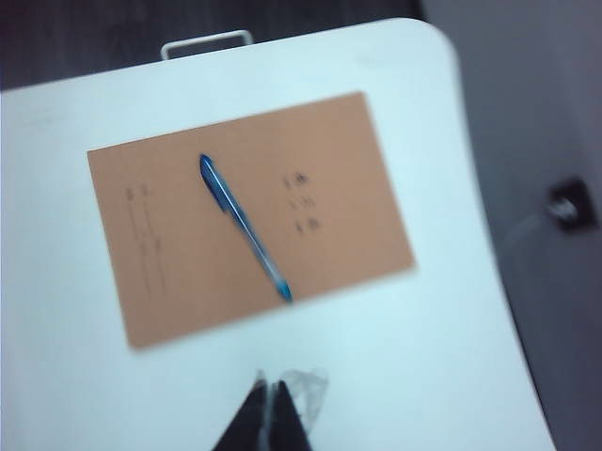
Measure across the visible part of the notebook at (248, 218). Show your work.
True size ≈ 25.3 cm
Edges: (110, 250), (391, 187)
Apparent size = sqrt((391 - 110)^2 + (250 - 187)^2) = 288 px
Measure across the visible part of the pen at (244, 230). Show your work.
True size ≈ 15.0 cm
Edges: (199, 157), (289, 302)
Apparent size = sqrt((289 - 199)^2 + (302 - 157)^2) = 171 px
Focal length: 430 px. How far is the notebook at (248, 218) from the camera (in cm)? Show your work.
Distance from the camera = focal length * true size / apparent size = 430 * 25.3 / 288 = 37.8 cm
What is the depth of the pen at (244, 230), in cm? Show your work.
Distance from the camera = focal length * true size / apparent size = 430 * 15.0 / 171 = 37.7 cm
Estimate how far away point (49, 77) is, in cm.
104.7
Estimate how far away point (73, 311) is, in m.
0.355
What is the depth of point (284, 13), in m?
1.171
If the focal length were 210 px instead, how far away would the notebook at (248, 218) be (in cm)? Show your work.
Distance from the camera = focal length * true size / apparent size = 210 * 25.3 / 288 = 18.4 cm
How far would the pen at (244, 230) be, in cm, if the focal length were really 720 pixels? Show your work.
Distance from the camera = focal length * true size / apparent size = 720 * 15.0 / 171 = 63.2 cm
